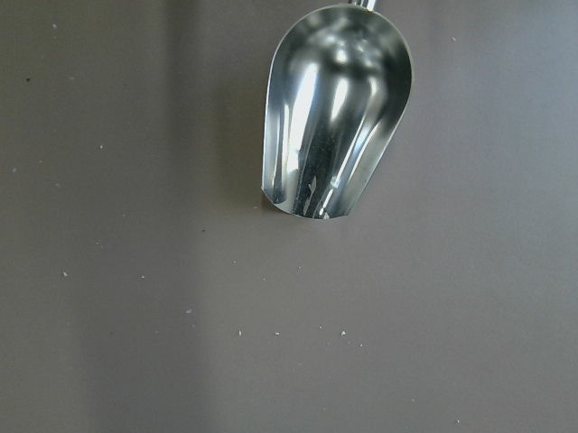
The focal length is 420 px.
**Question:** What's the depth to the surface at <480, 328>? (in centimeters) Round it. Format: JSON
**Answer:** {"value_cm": 34}

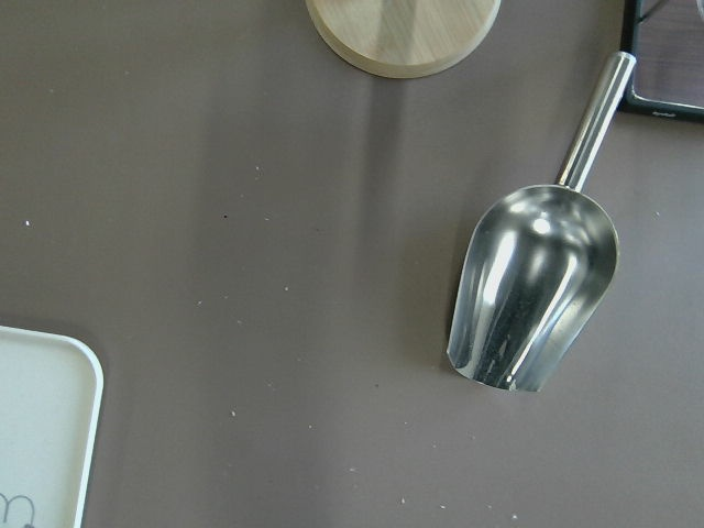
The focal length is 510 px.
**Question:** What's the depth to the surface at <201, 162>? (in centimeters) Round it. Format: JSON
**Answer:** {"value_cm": 38}

